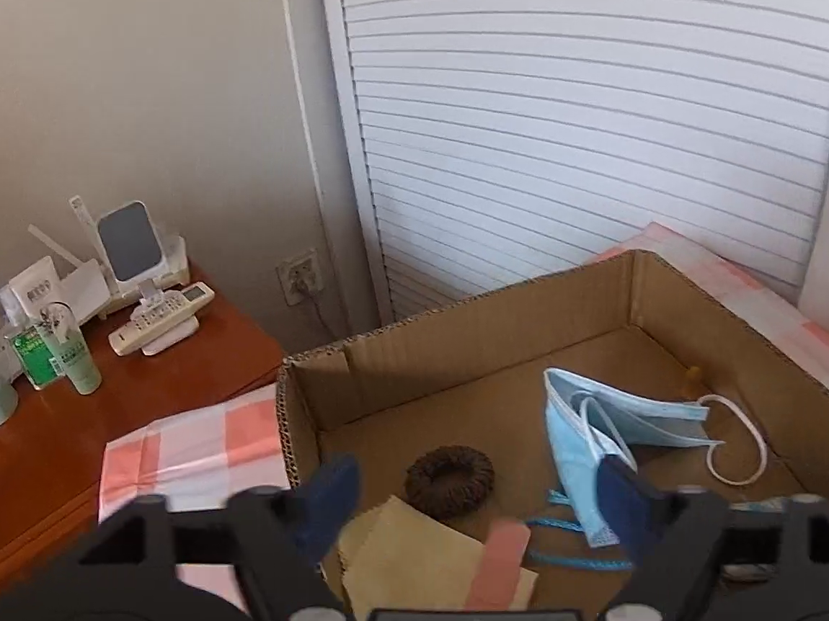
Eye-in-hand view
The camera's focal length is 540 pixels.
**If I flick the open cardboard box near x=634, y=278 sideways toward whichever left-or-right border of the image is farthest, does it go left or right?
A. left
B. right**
A.

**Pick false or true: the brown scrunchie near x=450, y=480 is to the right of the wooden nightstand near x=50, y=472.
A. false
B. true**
B.

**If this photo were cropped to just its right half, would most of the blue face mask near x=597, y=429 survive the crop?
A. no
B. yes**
B.

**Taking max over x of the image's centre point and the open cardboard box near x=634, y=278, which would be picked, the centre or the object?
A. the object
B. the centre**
A.

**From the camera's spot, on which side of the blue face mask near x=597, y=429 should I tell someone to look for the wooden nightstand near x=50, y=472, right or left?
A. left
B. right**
A.

